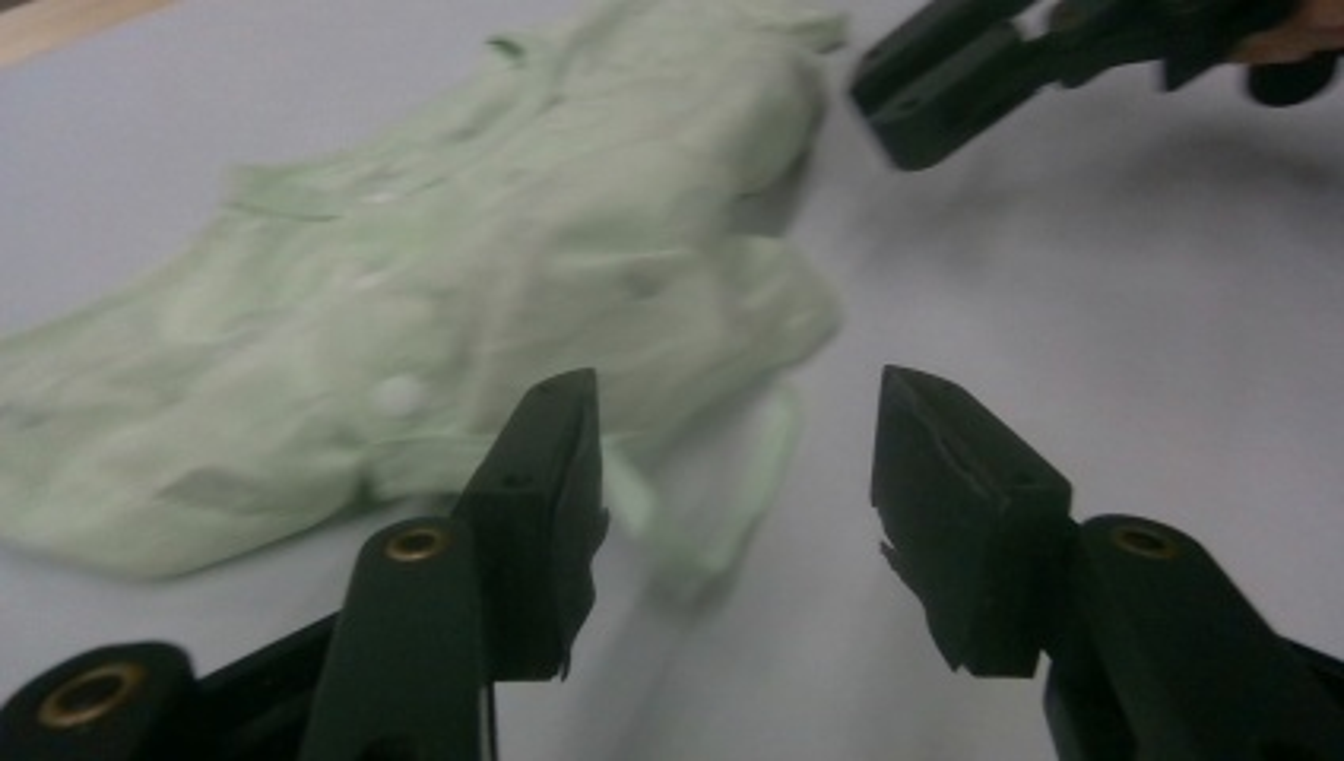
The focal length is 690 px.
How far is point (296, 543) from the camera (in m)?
0.142
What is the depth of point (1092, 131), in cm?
23.6
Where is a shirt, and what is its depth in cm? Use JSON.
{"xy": [480, 267], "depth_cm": 15.5}
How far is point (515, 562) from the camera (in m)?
0.070
